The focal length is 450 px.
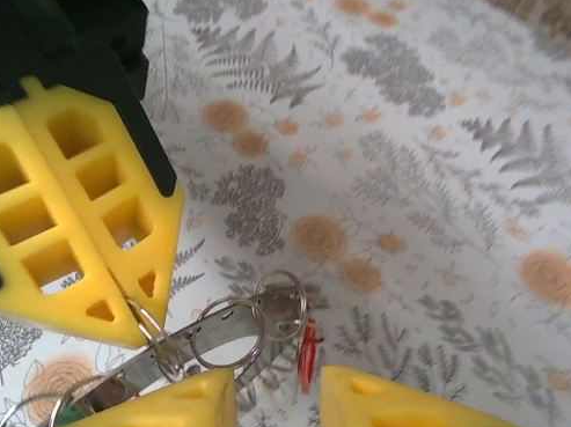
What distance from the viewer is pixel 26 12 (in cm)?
9.9

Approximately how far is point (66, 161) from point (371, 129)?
0.34 meters

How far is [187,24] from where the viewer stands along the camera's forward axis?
480mm

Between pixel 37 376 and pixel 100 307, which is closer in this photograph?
pixel 100 307

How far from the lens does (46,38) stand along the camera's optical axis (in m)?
0.10

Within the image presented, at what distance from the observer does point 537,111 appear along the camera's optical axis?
1.459 feet

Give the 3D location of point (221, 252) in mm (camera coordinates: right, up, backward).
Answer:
(-46, -28, -323)

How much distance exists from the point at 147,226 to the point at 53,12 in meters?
0.05

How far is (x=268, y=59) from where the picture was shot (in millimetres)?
457

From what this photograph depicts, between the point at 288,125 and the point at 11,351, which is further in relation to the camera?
the point at 288,125

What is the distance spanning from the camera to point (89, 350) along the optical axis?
0.901 feet

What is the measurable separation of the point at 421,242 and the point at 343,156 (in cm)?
9.8

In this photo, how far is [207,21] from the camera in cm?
48.6

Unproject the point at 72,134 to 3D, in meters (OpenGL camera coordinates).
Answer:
(-0.052, 0.019, -0.108)

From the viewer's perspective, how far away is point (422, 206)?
0.36 metres

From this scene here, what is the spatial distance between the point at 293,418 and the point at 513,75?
410 mm

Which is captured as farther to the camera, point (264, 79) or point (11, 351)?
point (264, 79)

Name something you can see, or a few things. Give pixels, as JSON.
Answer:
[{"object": "green key", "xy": [73, 412]}, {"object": "red key", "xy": [307, 361]}]
